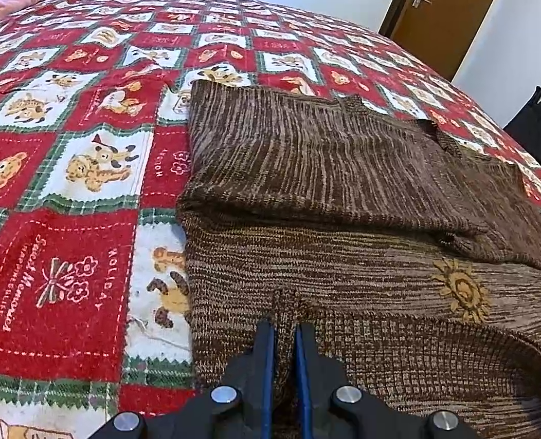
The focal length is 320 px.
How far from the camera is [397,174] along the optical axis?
24.2cm

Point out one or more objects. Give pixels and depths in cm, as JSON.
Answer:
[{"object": "orange sun motif", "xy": [463, 290], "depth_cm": 17.7}, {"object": "brown knit sweater", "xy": [329, 184], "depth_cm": 20.3}, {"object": "red patchwork bedspread", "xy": [20, 184], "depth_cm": 15.8}]

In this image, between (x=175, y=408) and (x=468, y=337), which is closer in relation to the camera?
(x=175, y=408)

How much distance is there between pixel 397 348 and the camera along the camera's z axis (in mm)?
138

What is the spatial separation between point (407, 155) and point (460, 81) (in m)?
2.929

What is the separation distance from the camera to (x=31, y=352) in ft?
0.314

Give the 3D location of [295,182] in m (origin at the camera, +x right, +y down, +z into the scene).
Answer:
(0.015, -0.023, 0.193)

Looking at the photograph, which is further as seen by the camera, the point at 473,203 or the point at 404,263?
the point at 473,203

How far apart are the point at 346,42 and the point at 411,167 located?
2.119ft

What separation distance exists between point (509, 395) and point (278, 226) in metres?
0.182

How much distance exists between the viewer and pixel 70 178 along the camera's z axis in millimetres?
174

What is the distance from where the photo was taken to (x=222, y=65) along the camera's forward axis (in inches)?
13.49

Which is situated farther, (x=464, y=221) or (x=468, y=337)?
(x=464, y=221)

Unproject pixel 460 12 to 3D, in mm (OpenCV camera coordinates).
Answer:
(1525, -1784, 1855)

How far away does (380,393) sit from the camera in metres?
0.118

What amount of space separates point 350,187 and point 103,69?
0.320 metres

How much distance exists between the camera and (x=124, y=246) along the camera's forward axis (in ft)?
0.486

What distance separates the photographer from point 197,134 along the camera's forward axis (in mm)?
215
